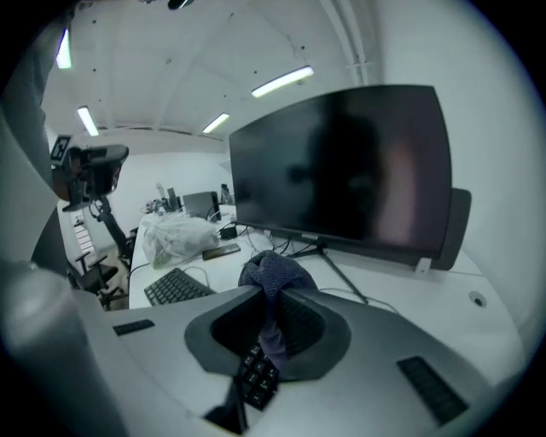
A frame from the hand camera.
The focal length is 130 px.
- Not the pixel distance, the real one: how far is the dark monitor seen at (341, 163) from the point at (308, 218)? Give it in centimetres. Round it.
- Approximately 15 cm.
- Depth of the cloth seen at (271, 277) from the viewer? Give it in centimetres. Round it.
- About 10 cm.
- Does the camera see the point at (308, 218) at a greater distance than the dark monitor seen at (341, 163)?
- Yes.
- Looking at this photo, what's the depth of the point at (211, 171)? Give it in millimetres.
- That's 4241 mm.
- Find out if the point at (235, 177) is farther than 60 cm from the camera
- No.
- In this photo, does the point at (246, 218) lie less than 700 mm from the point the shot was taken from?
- Yes.
